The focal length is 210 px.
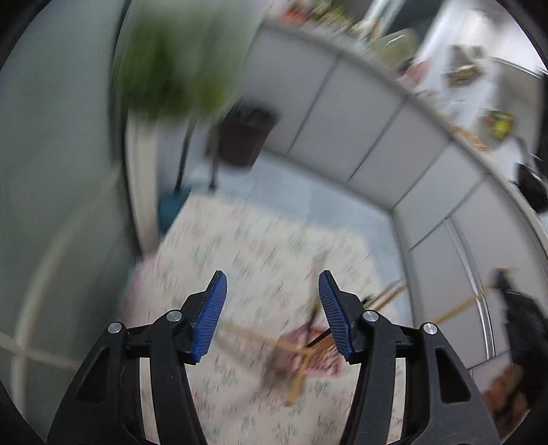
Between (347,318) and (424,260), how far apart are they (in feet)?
3.68

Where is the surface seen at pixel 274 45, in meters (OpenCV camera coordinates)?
(-0.001, -0.849, 0.738)

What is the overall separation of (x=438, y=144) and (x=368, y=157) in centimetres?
48.1

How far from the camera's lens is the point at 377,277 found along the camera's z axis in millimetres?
526

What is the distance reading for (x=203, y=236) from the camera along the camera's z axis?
0.42 meters

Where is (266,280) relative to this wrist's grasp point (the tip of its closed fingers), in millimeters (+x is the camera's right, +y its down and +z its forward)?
(-14, 77, 271)

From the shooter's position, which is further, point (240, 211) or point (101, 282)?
point (240, 211)

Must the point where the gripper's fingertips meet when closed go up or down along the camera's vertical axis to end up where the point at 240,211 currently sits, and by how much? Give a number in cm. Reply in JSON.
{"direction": "up", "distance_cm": 6.3}

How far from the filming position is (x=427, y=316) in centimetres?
72.4

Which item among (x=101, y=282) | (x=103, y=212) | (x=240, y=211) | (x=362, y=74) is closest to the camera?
(x=103, y=212)

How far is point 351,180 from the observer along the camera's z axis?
1.23 m

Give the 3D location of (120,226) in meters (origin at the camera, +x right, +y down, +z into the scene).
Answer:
(-0.261, 0.005, 0.287)

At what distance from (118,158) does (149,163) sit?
0.08m

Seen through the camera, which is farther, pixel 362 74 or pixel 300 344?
pixel 362 74

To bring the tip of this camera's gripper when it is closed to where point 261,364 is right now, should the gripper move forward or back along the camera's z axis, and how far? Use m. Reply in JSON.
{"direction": "forward", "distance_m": 0.168}

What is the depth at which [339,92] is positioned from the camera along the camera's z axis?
2.832 ft

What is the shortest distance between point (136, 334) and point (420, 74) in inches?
75.52

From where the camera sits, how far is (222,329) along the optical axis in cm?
31.2

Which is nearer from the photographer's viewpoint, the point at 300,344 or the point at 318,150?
the point at 300,344

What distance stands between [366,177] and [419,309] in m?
0.83

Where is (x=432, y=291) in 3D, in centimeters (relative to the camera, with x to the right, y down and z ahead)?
(75.7, 32.7, 76.4)

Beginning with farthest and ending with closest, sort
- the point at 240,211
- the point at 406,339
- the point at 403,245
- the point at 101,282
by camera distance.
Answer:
the point at 403,245 > the point at 240,211 > the point at 101,282 > the point at 406,339

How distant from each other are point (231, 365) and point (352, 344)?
0.30m

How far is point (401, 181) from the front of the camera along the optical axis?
3.772 feet

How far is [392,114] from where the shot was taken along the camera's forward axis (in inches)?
34.34

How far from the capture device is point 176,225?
1.352 feet

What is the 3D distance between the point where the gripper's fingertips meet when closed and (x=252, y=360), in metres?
0.26
